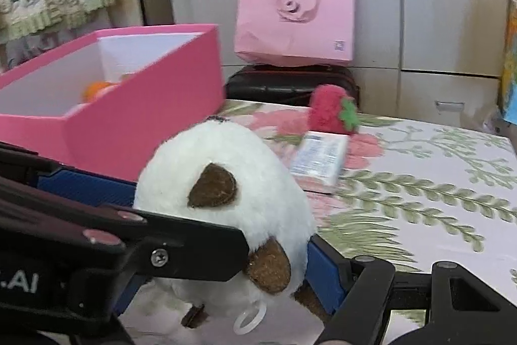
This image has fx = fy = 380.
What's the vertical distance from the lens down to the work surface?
roughly 7.9 in
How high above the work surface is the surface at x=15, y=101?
roughly 2.8 in
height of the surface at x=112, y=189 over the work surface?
roughly 4.2 in
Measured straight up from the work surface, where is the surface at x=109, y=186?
roughly 4.3 in
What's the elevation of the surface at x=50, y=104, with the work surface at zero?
roughly 1.6 in
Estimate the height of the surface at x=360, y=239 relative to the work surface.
roughly 0.0 in
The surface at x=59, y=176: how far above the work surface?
roughly 4.8 in
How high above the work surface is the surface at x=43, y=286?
roughly 5.9 in
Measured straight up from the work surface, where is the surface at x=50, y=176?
roughly 4.9 in
